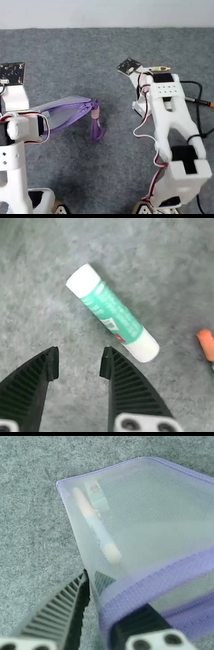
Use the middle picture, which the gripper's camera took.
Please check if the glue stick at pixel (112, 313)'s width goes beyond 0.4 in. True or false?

True.

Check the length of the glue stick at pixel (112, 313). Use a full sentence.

The object referred to as the glue stick at pixel (112, 313) is roughly 3.4 in long.

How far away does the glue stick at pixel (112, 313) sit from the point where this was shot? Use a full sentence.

The scene depth at the glue stick at pixel (112, 313) is 5.7 in.

